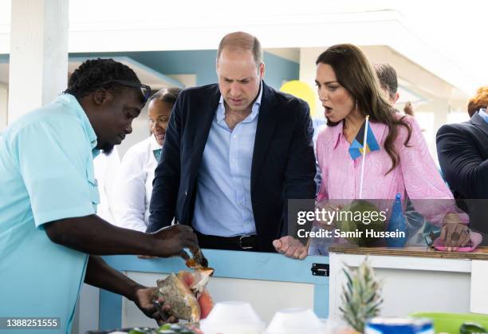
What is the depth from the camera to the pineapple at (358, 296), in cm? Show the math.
Opposite edges: (364, 259), (359, 332)
Actual size across the line of sight ≈ 16.2 cm
Size in the image = sqrt((364 - 359)^2 + (332 - 259)^2) = 73 px
Focal length ≈ 690 px
Distance = focal length * actual size / size in the image = 690 * 16.2 / 73 = 153.1 cm
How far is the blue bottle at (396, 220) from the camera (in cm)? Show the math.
Opposite edges: (397, 193), (396, 247)
Actual size across the line of sight ≈ 19.1 cm
Size in the image = sqrt((397 - 396)^2 + (247 - 193)^2) = 54 px
Distance = focal length * actual size / size in the image = 690 * 19.1 / 54 = 244.1 cm
